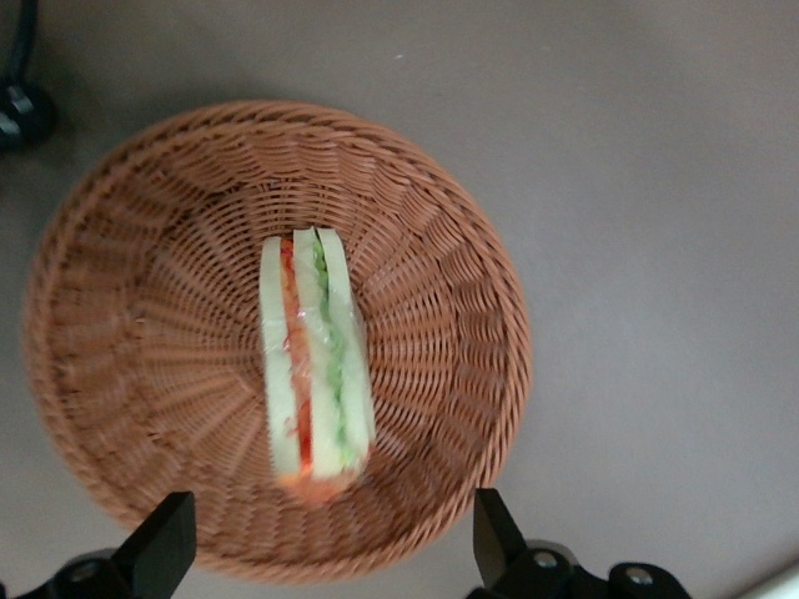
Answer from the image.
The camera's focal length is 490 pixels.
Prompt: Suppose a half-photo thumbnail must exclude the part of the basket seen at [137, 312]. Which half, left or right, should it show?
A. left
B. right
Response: B

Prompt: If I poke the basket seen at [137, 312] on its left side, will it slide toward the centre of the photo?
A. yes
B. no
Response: A

